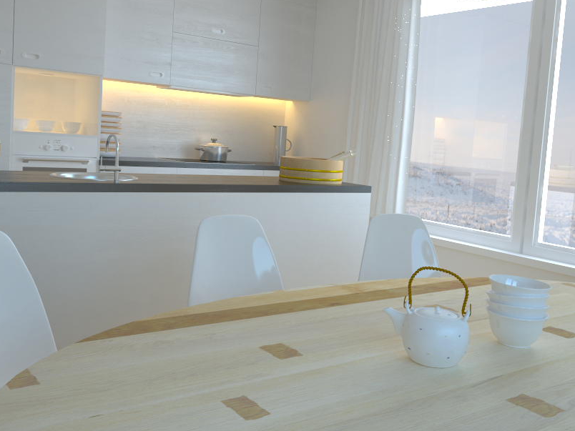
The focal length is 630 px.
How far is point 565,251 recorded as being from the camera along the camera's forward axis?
12.8 feet

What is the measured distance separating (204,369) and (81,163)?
355 cm

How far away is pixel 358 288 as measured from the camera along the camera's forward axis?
2.07m

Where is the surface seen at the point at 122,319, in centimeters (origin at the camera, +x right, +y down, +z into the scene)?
(-75, 47, 292)

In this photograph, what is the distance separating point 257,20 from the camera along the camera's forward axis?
17.7ft

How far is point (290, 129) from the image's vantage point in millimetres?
6099

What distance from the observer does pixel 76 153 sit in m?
4.50

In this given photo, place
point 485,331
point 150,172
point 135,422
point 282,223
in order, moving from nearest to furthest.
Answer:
point 135,422 → point 485,331 → point 282,223 → point 150,172

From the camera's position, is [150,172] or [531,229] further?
[150,172]

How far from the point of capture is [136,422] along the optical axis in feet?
3.44

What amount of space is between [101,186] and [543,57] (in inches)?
112

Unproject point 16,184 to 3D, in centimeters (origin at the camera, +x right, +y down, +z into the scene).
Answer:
(-108, -12, 257)

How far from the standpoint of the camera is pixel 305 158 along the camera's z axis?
12.9 ft

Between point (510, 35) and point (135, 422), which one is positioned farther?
point (510, 35)

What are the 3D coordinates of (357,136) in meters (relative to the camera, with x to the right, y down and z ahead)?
(0.57, -0.65, 5.17)

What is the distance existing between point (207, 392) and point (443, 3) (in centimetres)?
416

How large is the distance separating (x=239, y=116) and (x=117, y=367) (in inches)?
187

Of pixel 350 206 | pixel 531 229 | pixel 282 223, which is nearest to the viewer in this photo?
pixel 282 223

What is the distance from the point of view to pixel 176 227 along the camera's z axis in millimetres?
3009

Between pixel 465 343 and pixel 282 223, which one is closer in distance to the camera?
pixel 465 343

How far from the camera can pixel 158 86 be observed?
5203 mm

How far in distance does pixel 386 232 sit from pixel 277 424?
1770 millimetres

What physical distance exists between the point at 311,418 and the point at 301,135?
16.4 ft
